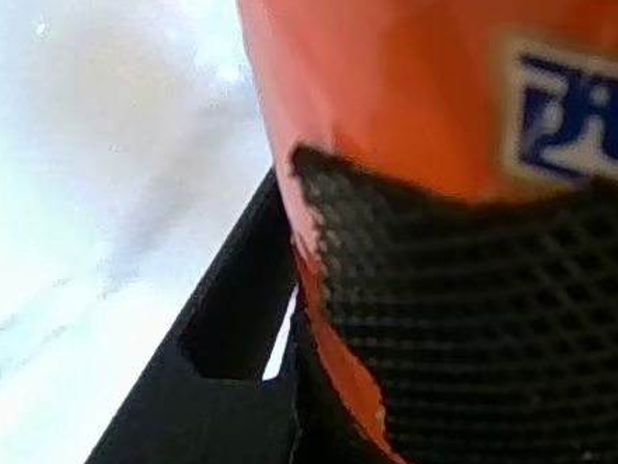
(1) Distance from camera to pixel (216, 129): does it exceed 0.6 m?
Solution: no
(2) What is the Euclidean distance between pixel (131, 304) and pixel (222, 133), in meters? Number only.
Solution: 0.091
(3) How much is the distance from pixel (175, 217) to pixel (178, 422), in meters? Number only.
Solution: 0.362
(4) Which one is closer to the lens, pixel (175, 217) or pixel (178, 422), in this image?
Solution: pixel (178, 422)
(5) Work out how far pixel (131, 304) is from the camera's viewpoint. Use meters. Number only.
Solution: 0.451
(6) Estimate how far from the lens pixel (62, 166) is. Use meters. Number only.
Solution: 0.435
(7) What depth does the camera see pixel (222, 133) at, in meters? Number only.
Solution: 0.433
